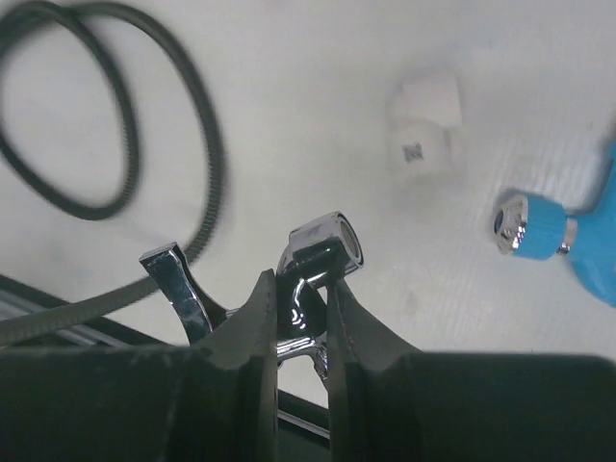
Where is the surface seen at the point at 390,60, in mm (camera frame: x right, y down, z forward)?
(57, -123, 261)

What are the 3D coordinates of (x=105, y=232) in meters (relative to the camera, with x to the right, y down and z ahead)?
(-0.217, -0.003, 0.398)

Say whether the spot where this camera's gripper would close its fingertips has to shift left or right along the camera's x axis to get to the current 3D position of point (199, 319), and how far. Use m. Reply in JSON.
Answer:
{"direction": "left", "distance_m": 0.041}

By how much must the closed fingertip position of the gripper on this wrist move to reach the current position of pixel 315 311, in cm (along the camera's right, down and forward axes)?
(0.4, 0.9, -1.6)

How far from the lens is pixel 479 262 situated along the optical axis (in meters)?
0.262

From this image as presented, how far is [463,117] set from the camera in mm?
250

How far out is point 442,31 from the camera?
0.807 ft

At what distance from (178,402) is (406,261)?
261mm

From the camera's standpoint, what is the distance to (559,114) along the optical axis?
0.230m

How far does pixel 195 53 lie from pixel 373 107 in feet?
0.536

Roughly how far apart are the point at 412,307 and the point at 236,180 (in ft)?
0.587

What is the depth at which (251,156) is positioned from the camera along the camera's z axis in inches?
12.40

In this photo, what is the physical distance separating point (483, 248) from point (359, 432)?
234 mm

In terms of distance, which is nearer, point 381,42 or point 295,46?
point 381,42

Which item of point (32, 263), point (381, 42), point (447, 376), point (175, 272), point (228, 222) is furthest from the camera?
point (32, 263)

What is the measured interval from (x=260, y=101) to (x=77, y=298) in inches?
12.70

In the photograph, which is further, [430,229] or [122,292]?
[430,229]

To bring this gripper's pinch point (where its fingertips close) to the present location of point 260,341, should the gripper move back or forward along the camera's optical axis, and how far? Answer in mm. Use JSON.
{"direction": "back", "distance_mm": 66}

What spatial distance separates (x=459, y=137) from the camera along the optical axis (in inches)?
9.97

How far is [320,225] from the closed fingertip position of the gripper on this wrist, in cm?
2.7

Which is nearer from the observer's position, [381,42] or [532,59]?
[532,59]

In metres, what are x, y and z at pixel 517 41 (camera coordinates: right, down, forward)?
(0.130, -0.121, 0.232)

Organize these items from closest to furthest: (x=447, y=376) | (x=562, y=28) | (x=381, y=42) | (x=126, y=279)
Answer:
(x=447, y=376) → (x=562, y=28) → (x=381, y=42) → (x=126, y=279)

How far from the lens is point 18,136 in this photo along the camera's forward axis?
422mm

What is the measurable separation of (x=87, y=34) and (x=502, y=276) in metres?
0.402

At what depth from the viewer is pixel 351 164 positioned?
0.933 ft

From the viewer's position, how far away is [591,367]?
3.3 cm
